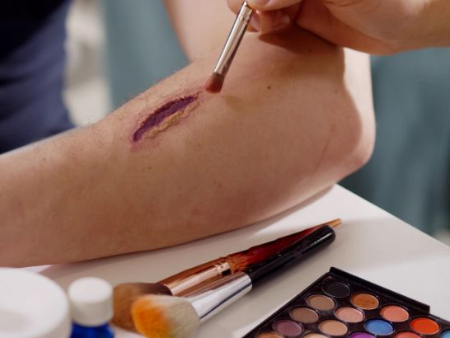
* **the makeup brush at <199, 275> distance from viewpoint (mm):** 723
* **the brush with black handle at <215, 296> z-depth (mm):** 709
